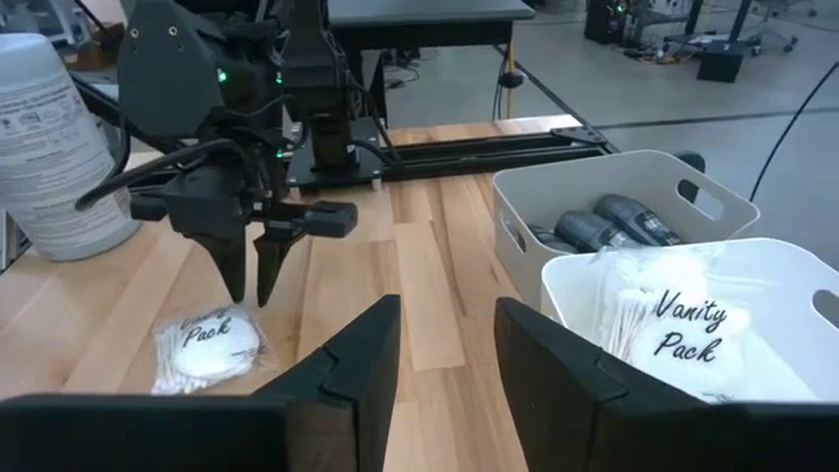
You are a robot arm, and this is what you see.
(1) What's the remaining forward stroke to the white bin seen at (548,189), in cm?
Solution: 32.2 cm in the pointing direction.
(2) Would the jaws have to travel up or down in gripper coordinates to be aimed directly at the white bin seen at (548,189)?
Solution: For pointing at the white bin seen at (548,189), the required vertical shift in the gripper's frame is down.
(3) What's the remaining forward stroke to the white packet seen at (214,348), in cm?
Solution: 18.1 cm in the pointing direction.
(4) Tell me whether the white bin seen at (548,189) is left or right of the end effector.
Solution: The answer is right.
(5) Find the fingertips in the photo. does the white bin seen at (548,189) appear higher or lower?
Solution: The white bin seen at (548,189) is higher in the photo.
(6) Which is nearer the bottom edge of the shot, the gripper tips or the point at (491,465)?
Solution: The point at (491,465) is closer to the bottom edge than the gripper tips.
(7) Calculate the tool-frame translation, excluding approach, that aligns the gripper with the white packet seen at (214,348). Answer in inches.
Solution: Aligning the claw with the white packet seen at (214,348) in gripper coordinates takes 6.6 in to the left and 5.4 in down.
